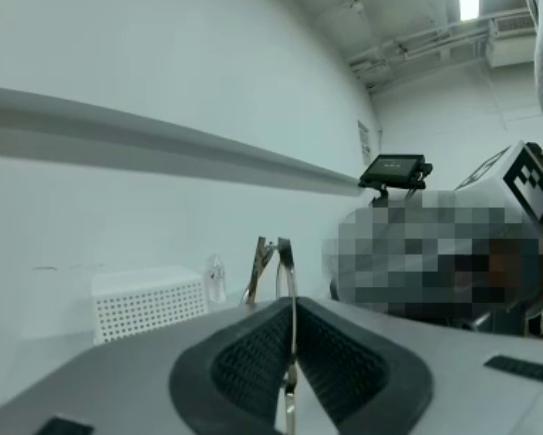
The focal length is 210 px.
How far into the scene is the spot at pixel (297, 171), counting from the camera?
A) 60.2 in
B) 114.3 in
A) 60.2 in
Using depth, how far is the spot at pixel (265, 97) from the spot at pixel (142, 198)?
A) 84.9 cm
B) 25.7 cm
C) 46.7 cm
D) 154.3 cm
A) 84.9 cm
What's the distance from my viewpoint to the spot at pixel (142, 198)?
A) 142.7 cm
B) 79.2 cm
B) 79.2 cm
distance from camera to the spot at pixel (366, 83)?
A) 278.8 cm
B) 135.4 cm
A) 278.8 cm
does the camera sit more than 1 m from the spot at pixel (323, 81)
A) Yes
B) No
A) Yes
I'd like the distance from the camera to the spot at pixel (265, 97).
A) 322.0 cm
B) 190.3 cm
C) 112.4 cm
C) 112.4 cm
